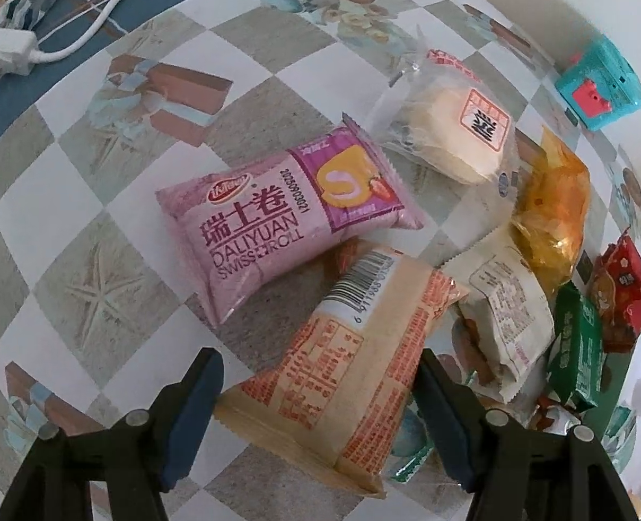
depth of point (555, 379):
0.153 metres
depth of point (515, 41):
0.253 metres
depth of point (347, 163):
0.129 metres
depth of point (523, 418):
0.163 metres
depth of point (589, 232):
0.210 metres
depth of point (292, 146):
0.165 metres
